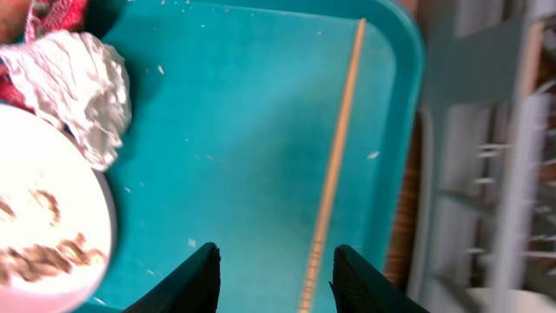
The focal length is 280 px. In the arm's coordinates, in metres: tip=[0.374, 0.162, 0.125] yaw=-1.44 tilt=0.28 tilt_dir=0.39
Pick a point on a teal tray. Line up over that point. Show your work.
Teal tray: pixel (215, 176)
Going straight down, the gripper lands at: (288, 173)
Error right in the picture ≈ -0.059 m
Error up in the picture ≈ -0.004 m
Picture right, in the arm's axes = (cos(yaw), sin(yaw)) = (cos(-1.44), sin(-1.44)) = (0.130, -0.991)
Picture up, in the arm's axes = (-sin(yaw), cos(yaw)) = (0.991, 0.130)
Move = error right × picture right + error up × picture up = -0.059 × (0.130, -0.991) + (-0.004) × (0.991, 0.130) = (-0.012, 0.058) m
Goal = tip + move = (0.374, 0.162) + (-0.012, 0.058) = (0.362, 0.220) m
Length of the move = √((-0.012)² + 0.058²) = 0.059 m
Already lined up (within 0.02 m)? 0.059 ≥ 0.02, so no
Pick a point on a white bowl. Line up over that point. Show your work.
White bowl: pixel (37, 149)
Going straight down, the gripper lands at: (288, 173)
Error right in the picture ≈ -0.204 m
Error up in the picture ≈ 0.018 m
Picture right, in the arm's axes = (cos(yaw), sin(yaw)) = (cos(-1.44), sin(-1.44)) = (0.130, -0.991)
Picture up, in the arm's axes = (-sin(yaw), cos(yaw)) = (0.991, 0.130)
Move = error right × picture right + error up × picture up = -0.204 × (0.130, -0.991) + 0.018 × (0.991, 0.130) = (-0.009, 0.205) m
Goal = tip + move = (0.374, 0.162) + (-0.009, 0.205) = (0.365, 0.367) m
Length of the move = √((-0.009)² + 0.205²) = 0.205 m
Already lined up (within 0.02 m)? 0.205 ≥ 0.02, so no
